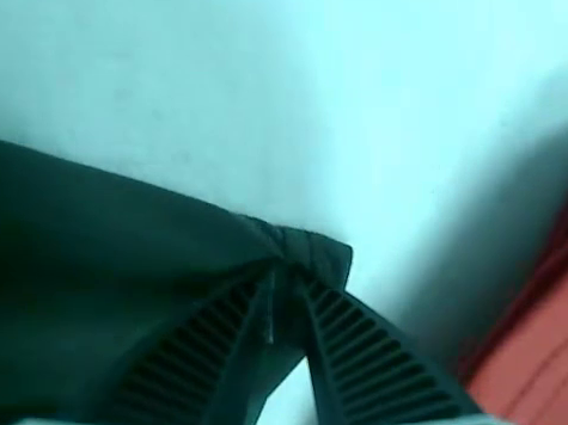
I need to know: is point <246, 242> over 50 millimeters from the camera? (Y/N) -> Y
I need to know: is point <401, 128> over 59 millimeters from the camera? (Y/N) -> Y
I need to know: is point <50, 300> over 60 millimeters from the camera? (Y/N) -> Y
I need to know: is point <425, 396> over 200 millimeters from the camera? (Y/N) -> N
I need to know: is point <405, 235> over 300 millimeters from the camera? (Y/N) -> N
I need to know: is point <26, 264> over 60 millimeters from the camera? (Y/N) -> Y
